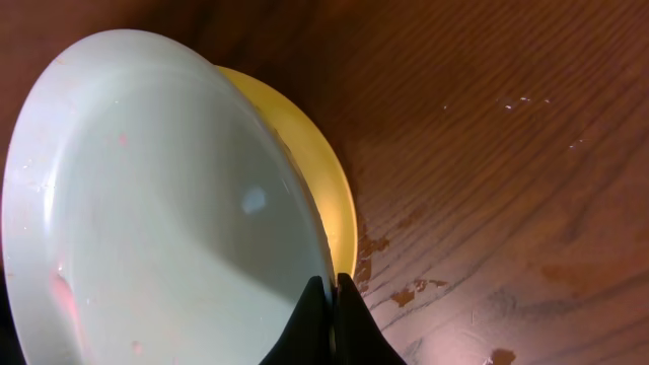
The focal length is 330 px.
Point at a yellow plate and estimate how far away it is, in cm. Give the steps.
Position in the image: (319, 177)
Endpoints: (260, 81), (357, 253)
Size in pixels = sqrt((357 - 260)**2 + (253 - 81)**2) = 197 px
Real size ~ 11.1 cm
Depth = focal length * real size / size in pixels = 330 * 11.1 / 197 = 18.6 cm
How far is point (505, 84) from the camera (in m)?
0.176
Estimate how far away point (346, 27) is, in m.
0.180
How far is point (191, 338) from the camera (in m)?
0.128
